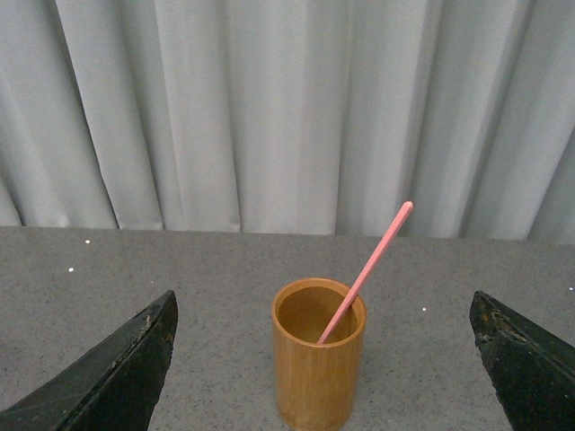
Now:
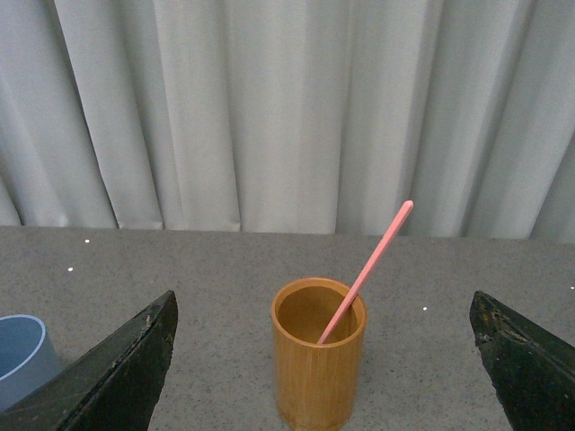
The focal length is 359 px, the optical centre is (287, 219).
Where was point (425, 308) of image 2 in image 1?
[424, 309]
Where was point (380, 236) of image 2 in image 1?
[380, 237]
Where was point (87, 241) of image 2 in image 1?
[88, 241]
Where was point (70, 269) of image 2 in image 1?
[71, 270]
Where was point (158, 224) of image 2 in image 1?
[158, 224]
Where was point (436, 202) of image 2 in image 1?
[435, 203]
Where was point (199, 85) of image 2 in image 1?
[200, 86]
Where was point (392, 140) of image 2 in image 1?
[391, 141]
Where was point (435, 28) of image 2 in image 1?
[434, 30]
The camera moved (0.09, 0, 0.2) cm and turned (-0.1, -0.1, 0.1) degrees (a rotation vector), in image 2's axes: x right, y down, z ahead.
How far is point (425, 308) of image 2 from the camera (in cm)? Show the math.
Match in image 1: (424, 309)
Lens distortion: small
Corrected for the turn = (424, 309) rotated by (0.1, 0.1, -0.1) degrees = (425, 308)
Disparity in x = 425 - 425 = 0 px, too small to triangulate
Depth by eye ≈ 48.1 cm
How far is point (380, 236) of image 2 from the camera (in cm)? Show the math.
Match in image 1: (380, 237)
Lens distortion: small
Corrected for the turn = (380, 237) rotated by (0.1, 0.1, -0.1) degrees = (381, 236)
Disparity in x = 381 - 380 = 1 px, too small to triangulate
Depth by eye ≈ 62.8 cm
